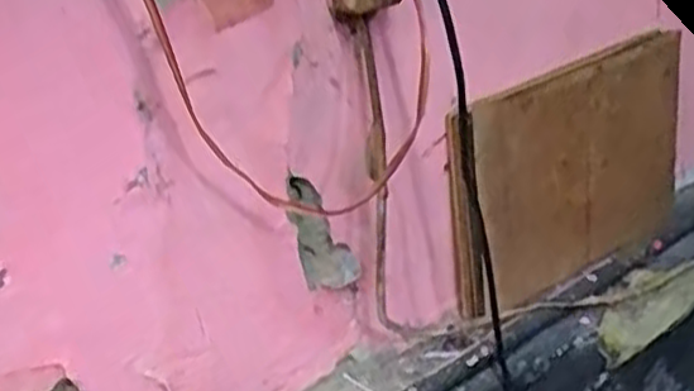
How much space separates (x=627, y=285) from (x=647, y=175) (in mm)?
134

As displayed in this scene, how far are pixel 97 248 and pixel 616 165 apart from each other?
601mm

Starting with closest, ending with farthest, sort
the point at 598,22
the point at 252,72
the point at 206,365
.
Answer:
the point at 252,72
the point at 206,365
the point at 598,22

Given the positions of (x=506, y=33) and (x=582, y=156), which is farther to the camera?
(x=582, y=156)

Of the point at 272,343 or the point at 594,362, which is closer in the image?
the point at 272,343

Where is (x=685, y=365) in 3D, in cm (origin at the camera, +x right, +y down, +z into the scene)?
(41.5, 20.8, 110.8)

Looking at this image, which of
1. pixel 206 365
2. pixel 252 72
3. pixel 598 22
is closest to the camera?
pixel 252 72

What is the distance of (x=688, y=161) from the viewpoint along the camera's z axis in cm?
119.0

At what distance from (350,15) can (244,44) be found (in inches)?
3.79

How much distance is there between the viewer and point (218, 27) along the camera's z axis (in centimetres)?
69.1

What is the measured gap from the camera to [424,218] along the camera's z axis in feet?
3.032

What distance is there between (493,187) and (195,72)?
14.51 inches

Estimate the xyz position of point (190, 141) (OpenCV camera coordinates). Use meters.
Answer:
(-0.127, -0.044, 0.715)

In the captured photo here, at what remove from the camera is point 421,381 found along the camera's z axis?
91.6 cm

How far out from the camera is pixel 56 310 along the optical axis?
0.722 m

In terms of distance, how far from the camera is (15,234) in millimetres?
679

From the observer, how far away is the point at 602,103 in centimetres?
99.3

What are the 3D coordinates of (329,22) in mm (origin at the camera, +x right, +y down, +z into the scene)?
(-15, -149, 765)

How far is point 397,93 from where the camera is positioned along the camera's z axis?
0.837 meters

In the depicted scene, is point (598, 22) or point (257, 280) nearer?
point (257, 280)

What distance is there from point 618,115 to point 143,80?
0.564 m

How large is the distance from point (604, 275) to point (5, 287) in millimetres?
653

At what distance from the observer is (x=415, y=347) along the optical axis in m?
0.961
